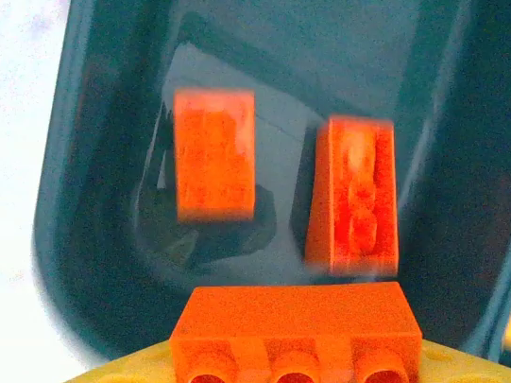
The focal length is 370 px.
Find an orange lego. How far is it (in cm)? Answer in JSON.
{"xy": [213, 120], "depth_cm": 14.7}
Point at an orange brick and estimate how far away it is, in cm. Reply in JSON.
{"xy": [352, 229], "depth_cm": 16.1}
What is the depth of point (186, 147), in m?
0.146
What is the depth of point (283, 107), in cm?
17.5
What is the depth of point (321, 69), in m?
0.176
